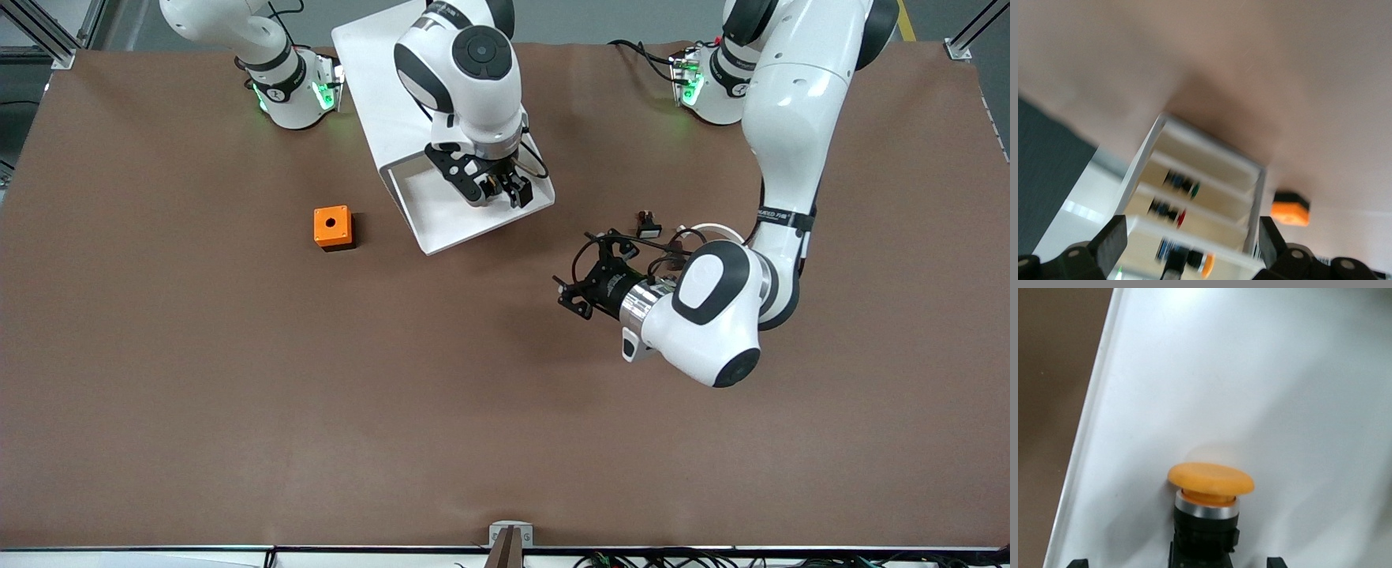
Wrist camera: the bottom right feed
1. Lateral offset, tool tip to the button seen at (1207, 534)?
Estimate: 0.016m right.
